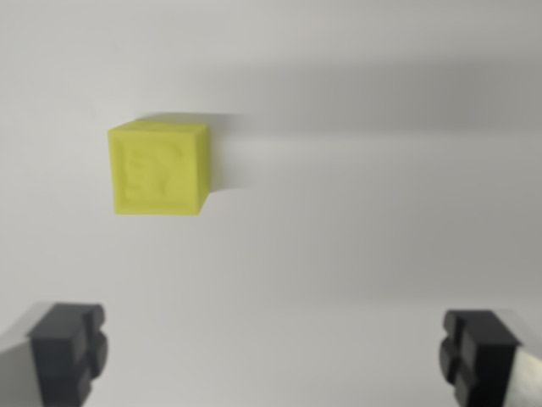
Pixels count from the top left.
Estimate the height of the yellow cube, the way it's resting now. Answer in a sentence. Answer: In this pose, the height of the yellow cube is 5.1 cm.
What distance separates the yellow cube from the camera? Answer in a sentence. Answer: In this image, the depth of the yellow cube is roughly 27.4 cm.
